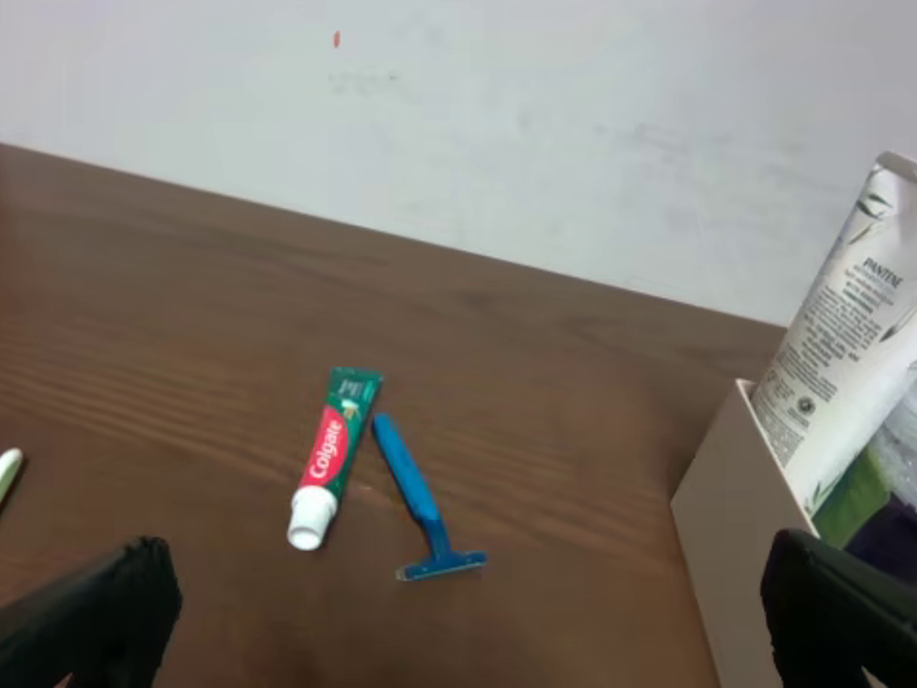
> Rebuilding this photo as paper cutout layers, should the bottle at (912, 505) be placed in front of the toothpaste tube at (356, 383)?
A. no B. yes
B.
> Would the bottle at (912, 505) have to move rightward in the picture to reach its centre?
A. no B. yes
A.
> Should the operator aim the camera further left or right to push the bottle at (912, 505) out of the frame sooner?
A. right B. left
B.
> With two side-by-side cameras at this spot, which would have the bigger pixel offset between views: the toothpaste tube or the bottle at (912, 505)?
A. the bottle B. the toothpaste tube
A.
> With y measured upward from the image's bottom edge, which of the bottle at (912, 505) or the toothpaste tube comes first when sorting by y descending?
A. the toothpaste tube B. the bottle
A.
